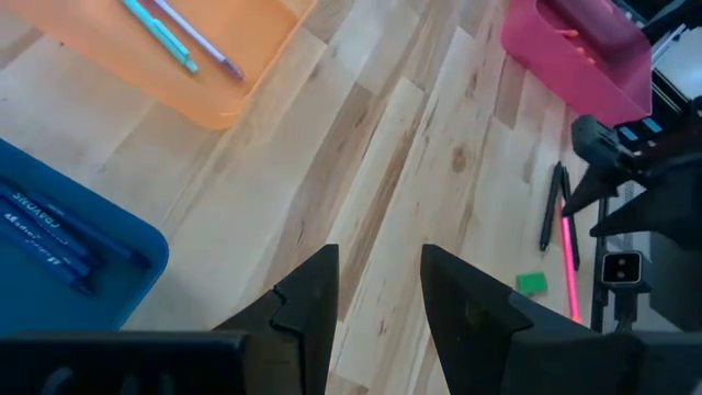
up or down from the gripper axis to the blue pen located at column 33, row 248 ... down
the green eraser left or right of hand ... right
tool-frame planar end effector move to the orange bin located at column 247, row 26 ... left 114 millimetres / up 97 millimetres
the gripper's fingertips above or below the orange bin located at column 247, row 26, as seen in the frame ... below
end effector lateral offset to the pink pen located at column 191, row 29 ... left 153 millimetres
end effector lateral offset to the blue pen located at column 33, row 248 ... left 216 millimetres
